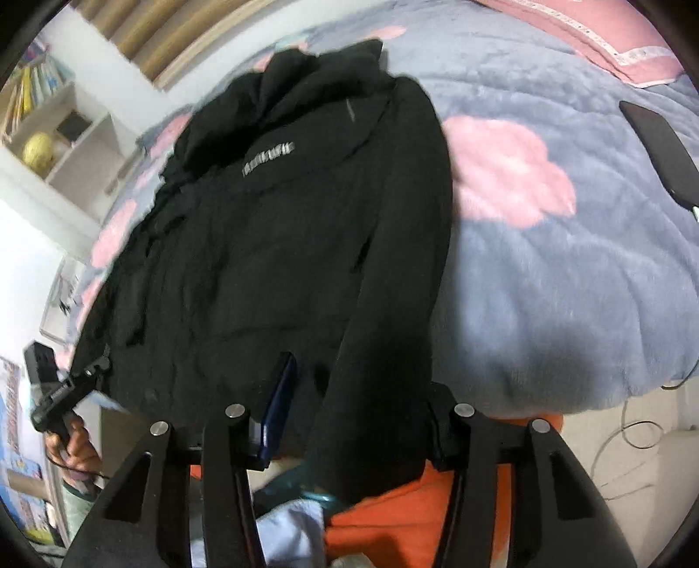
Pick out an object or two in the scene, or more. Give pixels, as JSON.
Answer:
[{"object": "white shelf", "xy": [66, 144]}, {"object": "phone", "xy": [660, 153]}]

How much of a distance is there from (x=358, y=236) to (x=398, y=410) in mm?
102

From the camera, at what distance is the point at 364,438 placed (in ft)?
0.256

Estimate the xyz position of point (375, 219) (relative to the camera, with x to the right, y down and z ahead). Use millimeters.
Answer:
(16, -42, 154)

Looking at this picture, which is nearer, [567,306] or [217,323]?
[567,306]

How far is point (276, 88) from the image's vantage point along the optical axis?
0.279 metres

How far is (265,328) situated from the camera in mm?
155

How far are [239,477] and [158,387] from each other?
0.194 metres

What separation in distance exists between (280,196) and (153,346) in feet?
0.606

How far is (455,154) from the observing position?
0.526 feet

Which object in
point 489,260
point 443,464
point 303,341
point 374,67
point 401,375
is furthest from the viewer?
point 374,67

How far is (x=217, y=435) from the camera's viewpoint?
0.201 ft

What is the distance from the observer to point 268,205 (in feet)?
0.663

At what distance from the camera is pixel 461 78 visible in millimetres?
212

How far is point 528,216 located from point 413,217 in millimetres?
68

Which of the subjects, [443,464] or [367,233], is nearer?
[443,464]

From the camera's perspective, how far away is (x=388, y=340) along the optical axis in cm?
9.6

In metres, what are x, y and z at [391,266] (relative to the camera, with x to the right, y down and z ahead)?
(0.017, -0.010, 0.111)
